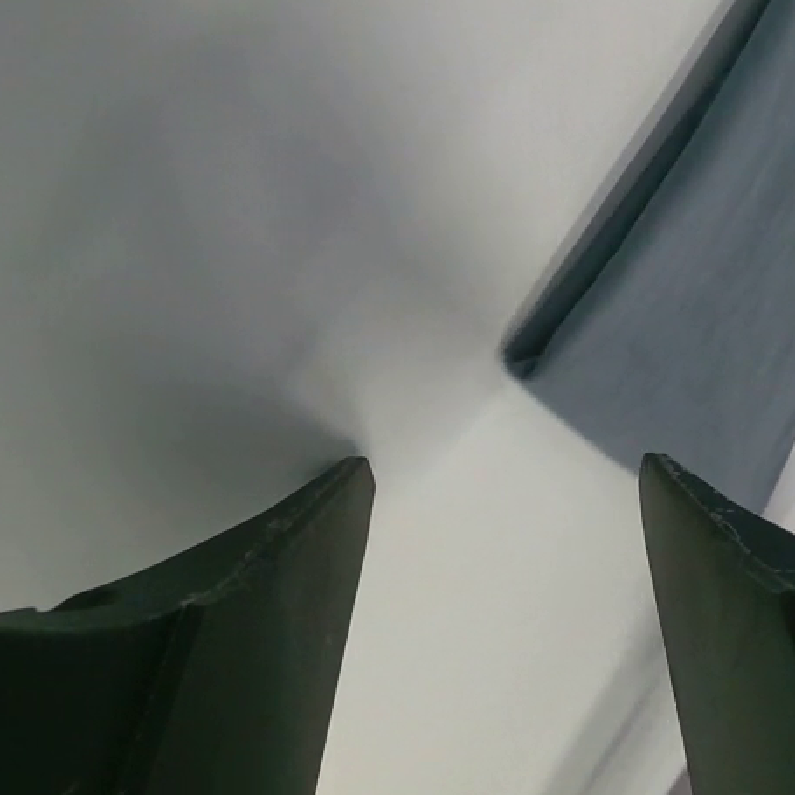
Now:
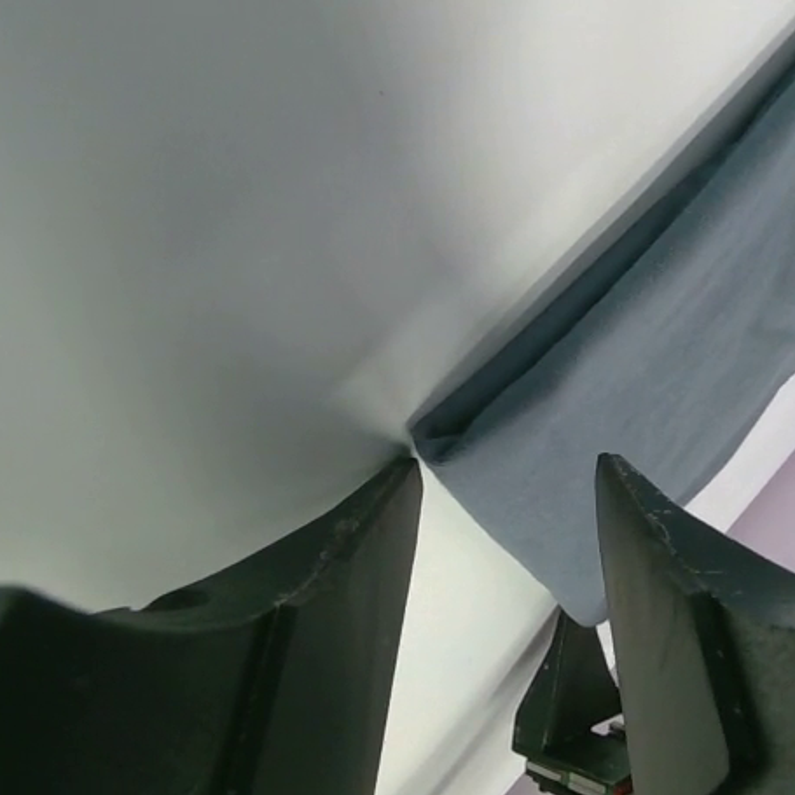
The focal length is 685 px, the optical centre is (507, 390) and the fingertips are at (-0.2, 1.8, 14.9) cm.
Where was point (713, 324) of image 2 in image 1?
[774, 222]
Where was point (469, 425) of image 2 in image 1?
[545, 347]
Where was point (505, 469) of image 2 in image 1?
[592, 382]
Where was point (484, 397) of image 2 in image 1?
[553, 322]
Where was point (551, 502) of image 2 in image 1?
[648, 410]
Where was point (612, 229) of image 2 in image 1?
[639, 155]
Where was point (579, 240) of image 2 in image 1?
[610, 170]
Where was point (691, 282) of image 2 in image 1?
[731, 188]
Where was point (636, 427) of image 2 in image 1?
[720, 334]
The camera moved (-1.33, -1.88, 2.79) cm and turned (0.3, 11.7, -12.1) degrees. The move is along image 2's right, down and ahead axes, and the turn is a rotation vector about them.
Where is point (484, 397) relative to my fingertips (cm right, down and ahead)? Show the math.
Same point in image 1: (553, 322)
Lens distortion: small
With the camera's turn undone = (553, 322) rotated by (-0.3, -11.7, 12.1) degrees = (427, 322)
Parallax in y = 322 - 397 = -75 px
Pixels from centre = 322 - 390 = -68 px
Depth = (focal length × move down - pixels from centre × move ahead) / parallax = (685 × (-1.88) - (-68) × 2.79) / (-75) = (-1287.8 - (-189.72)) / (-75) = -1098.08 / (-75) = 14.6 cm
Right of the camera = (x - centre x) × depth / focal length = (484 - 507) × 14.6 / 685 = -0.5 cm
Down from the camera = (y - centre y) × depth / focal length = (397 - 390) × 14.6 / 685 = 0.1 cm
Offset = (right, down, depth) - fingertips = (-0.5, 0.1, 14.6) - (-0.2, 1.8, 14.9) = (-0.3, -1.7, -0.3) cm
Between the fingers? maybe
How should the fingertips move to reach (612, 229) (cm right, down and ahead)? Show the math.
Same point in image 1: (639, 155)
Lens distortion: small
With the camera's turn undone = (639, 155) rotated by (-0.3, -11.7, 12.1) degrees = (543, 182)
Parallax in x = 543 - 612 = -69 px
Pixels from centre = 543 - 507 = 36 px
Depth = (focal length × move right - pixels from centre × move ahead) / parallax = (685 × (-1.33) - 36 × 2.79) / (-69) = (-911.05 - 100.44) / (-69) = -1011.49 / (-69) = 14.7 cm
Right of the camera = (x - centre x) × depth / focal length = (612 - 507) × 14.7 / 685 = 2.3 cm
Down from the camera = (y - centre y) × depth / focal length = (229 - 390) × 14.7 / 685 = -3.5 cm
Offset = (right, down, depth) - fingertips = (2.3, -3.5, 14.7) - (-0.2, 1.8, 14.9) = (2.5, -5.3, -0.2) cm
Between the fingers? no
